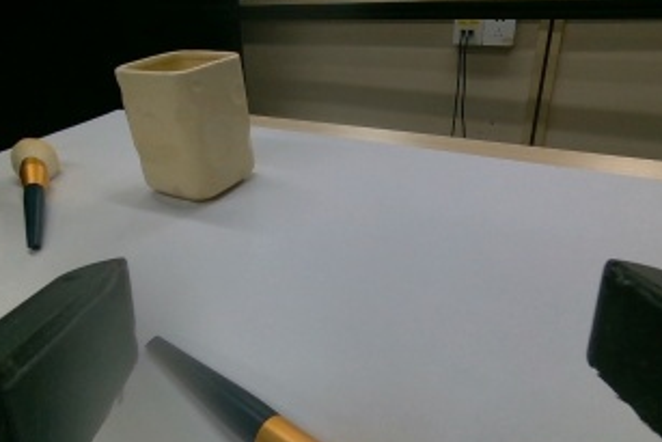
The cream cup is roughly 9.5 centimetres across.
